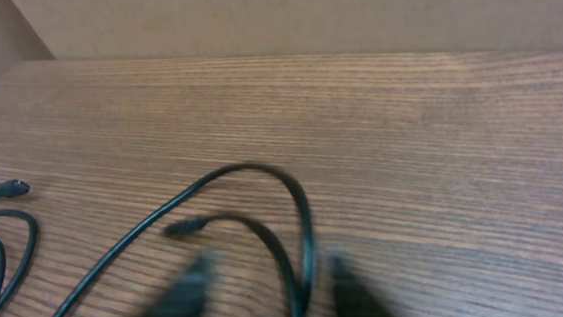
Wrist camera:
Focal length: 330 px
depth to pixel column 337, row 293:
72 mm
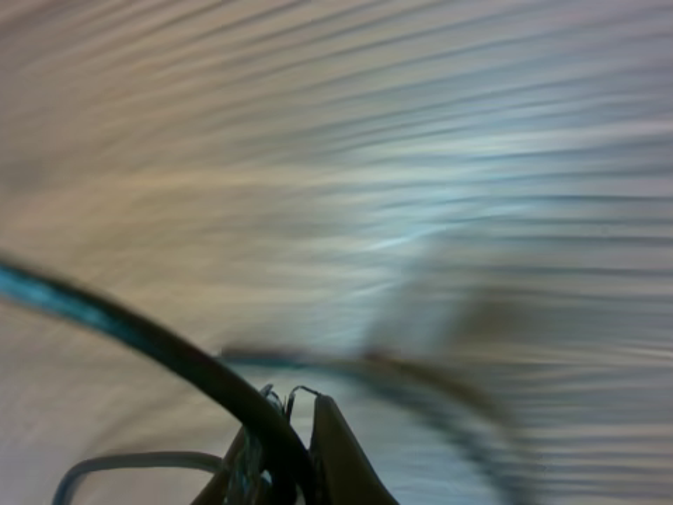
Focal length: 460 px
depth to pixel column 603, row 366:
140 mm
